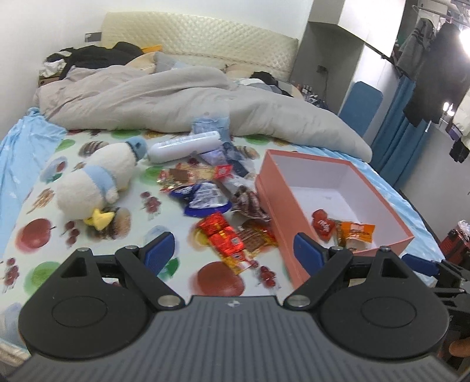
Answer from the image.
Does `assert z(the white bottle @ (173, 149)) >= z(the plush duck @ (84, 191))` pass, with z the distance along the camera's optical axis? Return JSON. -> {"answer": "yes"}
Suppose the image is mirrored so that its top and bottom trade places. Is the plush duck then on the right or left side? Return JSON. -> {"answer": "left"}
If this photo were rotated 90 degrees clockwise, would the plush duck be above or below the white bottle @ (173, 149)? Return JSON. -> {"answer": "above"}
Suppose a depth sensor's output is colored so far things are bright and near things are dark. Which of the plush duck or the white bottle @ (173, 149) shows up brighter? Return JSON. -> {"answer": "the white bottle"}
